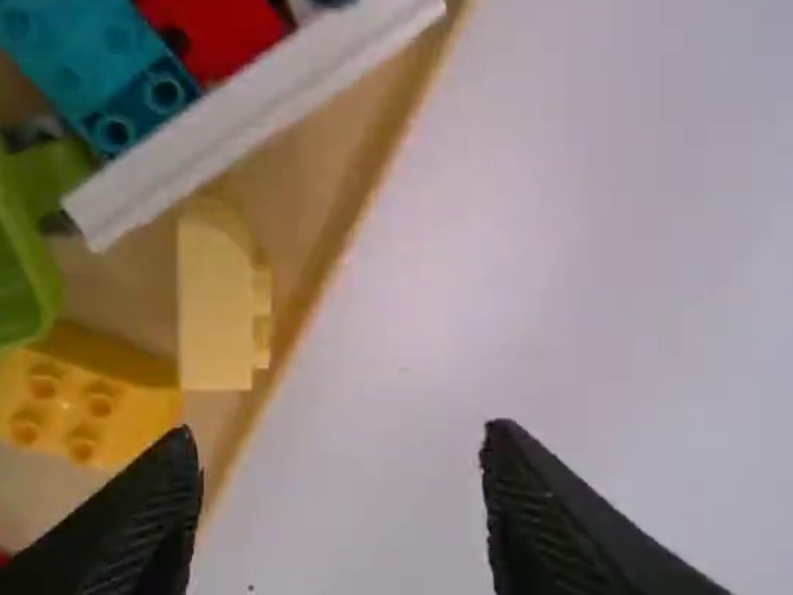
To point the jaws dead-on at the tan block tray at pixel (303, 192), how much should they move horizontally and vertically in the end effector's frame? (in inches) Return JSON. Positive means left and up.
Answer: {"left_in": 0.5, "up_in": 0.4}
Give the lateral move that would center the gripper on the yellow block at pixel (83, 396). (in inches) Return JSON. Use signs: + is left.
Answer: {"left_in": 2.9}
How far must the jaws travel forward to reach the level of the tan block tray? (in inches) Return JSON.
Answer: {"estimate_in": 3.7}
How far does the hand need to go straight ahead to be even with the yellow block at pixel (83, 396)? (in inches) Return JSON.
Answer: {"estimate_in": 2.3}
